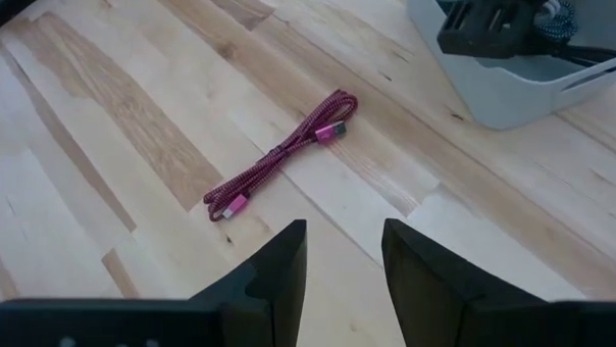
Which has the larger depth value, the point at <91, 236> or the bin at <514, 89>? The point at <91, 236>
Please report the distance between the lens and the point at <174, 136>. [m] About 0.344m
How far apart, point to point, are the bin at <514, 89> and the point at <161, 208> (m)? About 0.318m
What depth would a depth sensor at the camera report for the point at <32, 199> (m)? About 0.348m
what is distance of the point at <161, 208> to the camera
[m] About 0.317m
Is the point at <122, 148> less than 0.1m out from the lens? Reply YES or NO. NO
